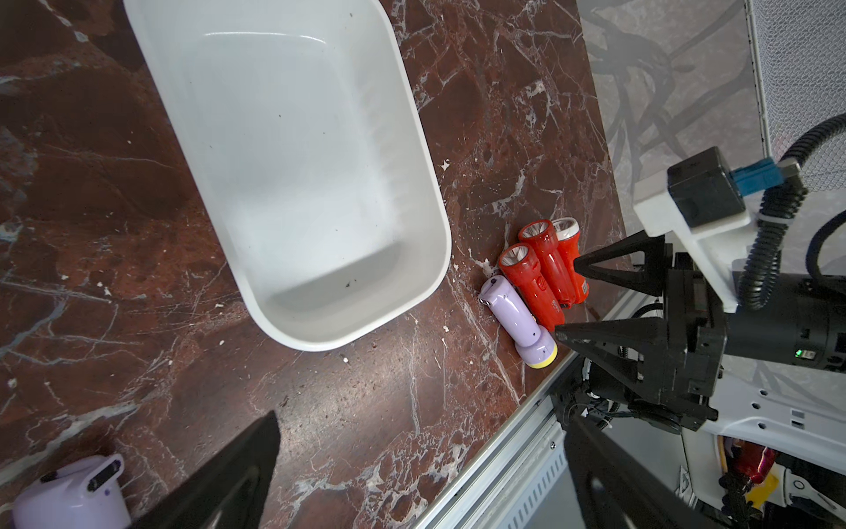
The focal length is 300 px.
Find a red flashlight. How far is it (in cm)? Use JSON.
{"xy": [539, 236], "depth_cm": 38.0}
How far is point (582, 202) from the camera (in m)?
0.510
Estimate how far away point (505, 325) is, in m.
0.361
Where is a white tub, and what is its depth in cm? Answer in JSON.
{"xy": [280, 80], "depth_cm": 24.7}
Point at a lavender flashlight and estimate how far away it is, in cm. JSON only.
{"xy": [536, 344], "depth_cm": 36.5}
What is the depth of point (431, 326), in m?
0.327
